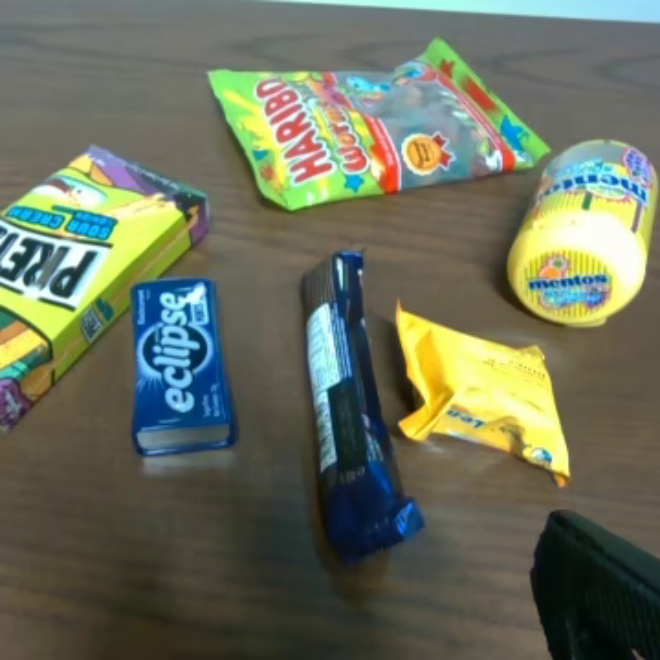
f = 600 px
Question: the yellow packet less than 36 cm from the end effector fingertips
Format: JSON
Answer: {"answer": true}

